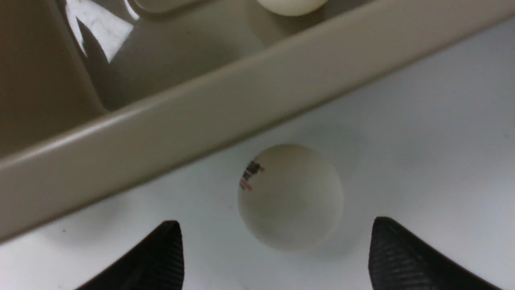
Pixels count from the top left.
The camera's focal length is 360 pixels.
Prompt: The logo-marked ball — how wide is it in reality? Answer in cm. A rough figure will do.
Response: ~4 centimeters

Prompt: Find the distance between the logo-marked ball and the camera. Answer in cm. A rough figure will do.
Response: ~13 centimeters

